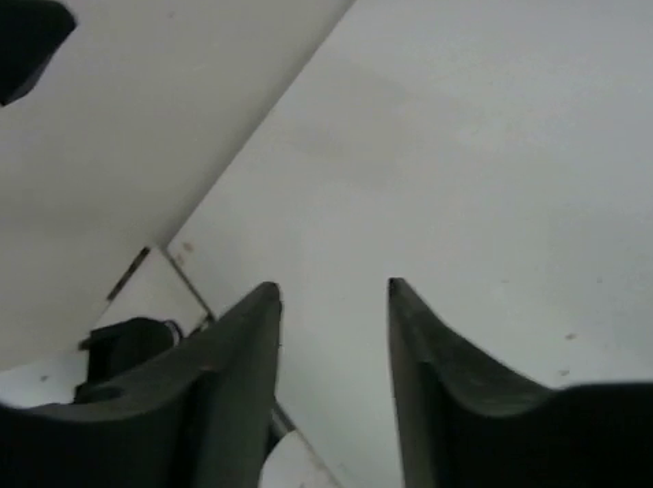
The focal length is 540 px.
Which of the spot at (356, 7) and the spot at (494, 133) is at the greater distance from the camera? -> spot at (356, 7)
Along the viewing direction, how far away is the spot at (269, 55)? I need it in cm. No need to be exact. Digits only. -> 75
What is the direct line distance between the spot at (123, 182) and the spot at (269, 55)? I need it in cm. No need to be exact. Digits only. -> 26
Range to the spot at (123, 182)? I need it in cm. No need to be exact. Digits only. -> 74
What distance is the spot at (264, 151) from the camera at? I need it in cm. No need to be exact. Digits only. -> 74
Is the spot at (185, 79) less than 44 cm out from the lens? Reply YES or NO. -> NO.
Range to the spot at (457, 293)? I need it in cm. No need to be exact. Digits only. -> 46
